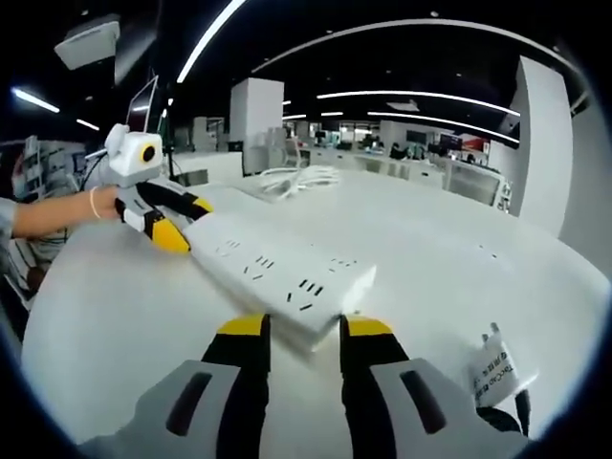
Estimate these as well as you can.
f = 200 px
What's the range from the camera to the strip located at (277, 268)?
a. 6 inches
b. 9 inches
a. 6 inches
Give me the direct distance from the spot at pixel (257, 152) to the coil located at (302, 177).
a. 168 inches
b. 77 inches
a. 168 inches
Is the spot at pixel (321, 357) further back in the scene than the coil located at (302, 177)?
a. Yes
b. No
b. No
Please tell me the depth of the spot at pixel (252, 165) as seen from the camera.
a. 45 inches
b. 88 inches
c. 172 inches
d. 334 inches
c. 172 inches
how far the strip located at (277, 268) from the spot at pixel (271, 249)
Use inches. A rough figure will do.
1 inch
How far from the camera would you say the spot at pixel (395, 344) is, in inches? A rough figure will do.
3 inches
Checking: how far is the spot at pixel (353, 194) from my camera right now?
a. 5 inches
b. 10 inches
c. 19 inches
c. 19 inches
Let me know the depth of the spot at pixel (257, 152).
a. 95 inches
b. 170 inches
b. 170 inches
